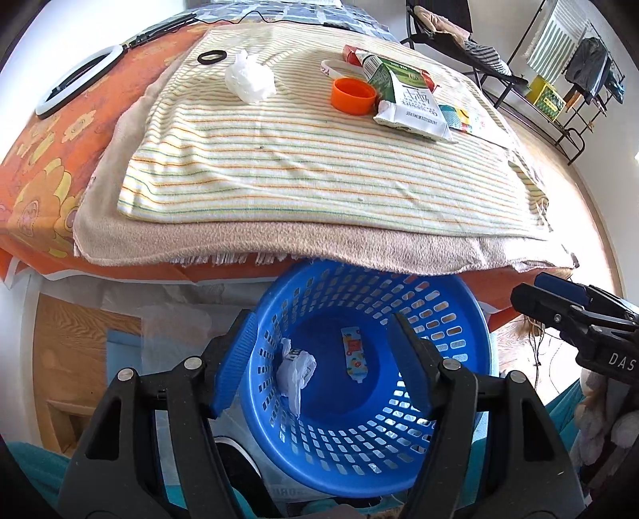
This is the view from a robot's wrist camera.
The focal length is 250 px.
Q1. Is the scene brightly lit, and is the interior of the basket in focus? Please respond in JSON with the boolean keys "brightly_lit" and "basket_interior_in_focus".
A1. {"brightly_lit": true, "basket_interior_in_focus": true}

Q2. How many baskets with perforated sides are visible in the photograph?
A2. There is one basket with perforated sides.

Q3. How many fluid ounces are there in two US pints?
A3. Two US pints contain 32 US fluid ounces.

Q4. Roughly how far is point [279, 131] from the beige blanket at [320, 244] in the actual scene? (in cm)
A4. 10.8 centimetres

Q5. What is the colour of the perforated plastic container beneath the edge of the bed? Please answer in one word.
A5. Blue

